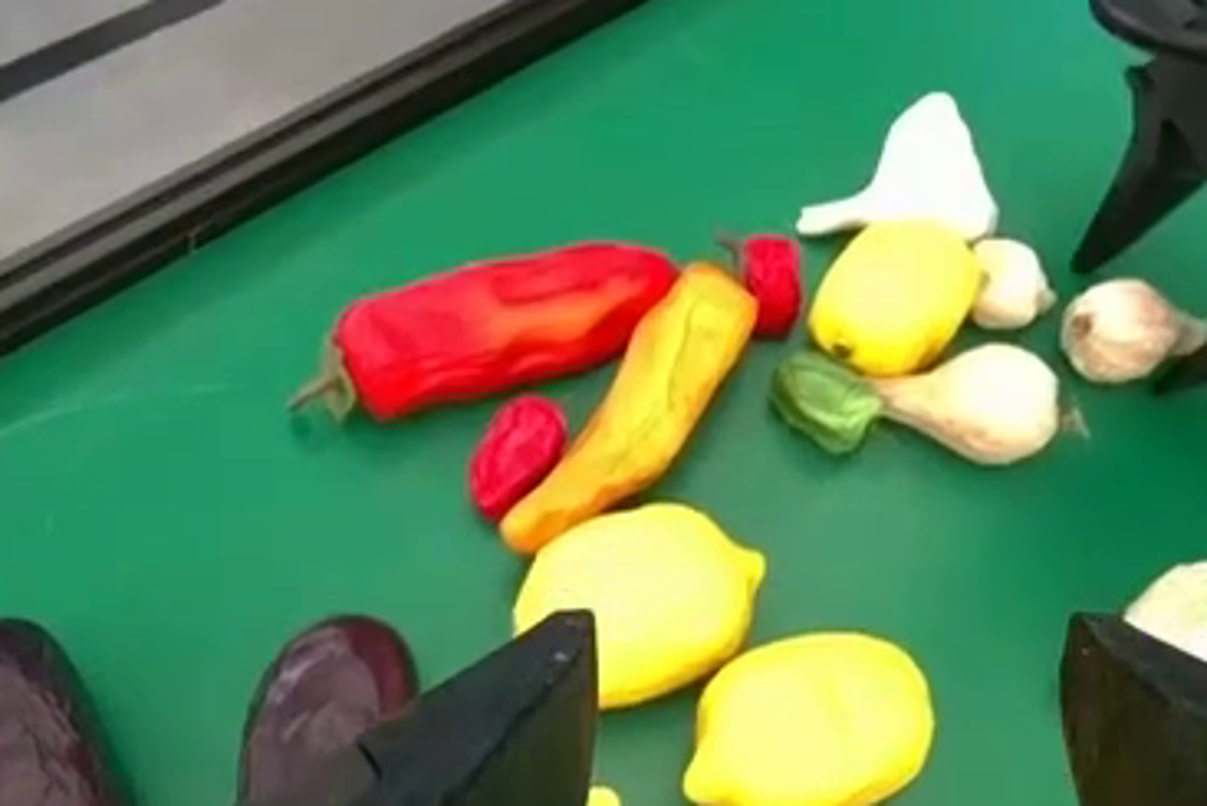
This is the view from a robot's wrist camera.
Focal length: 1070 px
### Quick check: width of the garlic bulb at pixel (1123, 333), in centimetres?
4.1 centimetres

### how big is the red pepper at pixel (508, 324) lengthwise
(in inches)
4.6 inches

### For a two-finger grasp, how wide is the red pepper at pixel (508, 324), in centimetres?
4.0 centimetres

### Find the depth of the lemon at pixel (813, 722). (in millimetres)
264 millimetres

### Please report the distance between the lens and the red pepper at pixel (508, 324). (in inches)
13.2 inches

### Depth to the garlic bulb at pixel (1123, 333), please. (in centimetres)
38.2 centimetres

